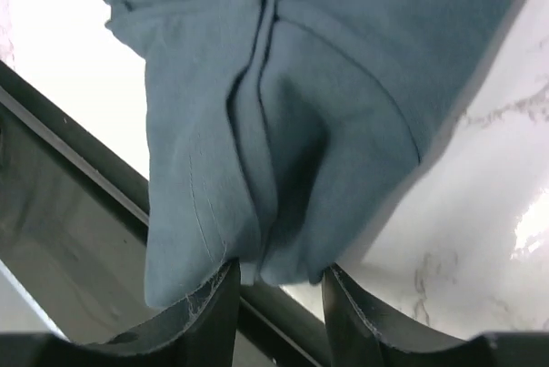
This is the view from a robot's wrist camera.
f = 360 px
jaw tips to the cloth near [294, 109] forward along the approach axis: 1.2 inches
